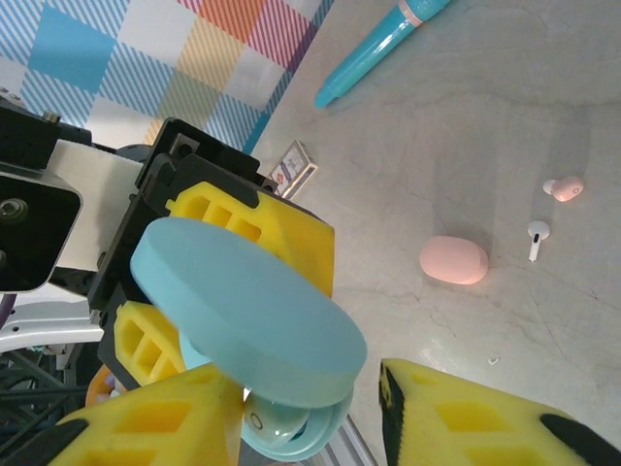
From the end effector fingertips to the pink pebble-shaped case at column 451, row 259 it is 11.0 inches.
The forward offset of the pink earbud at column 570, row 186 from the gripper's fingertips along the gripper's pointing direction is 8.4 inches.
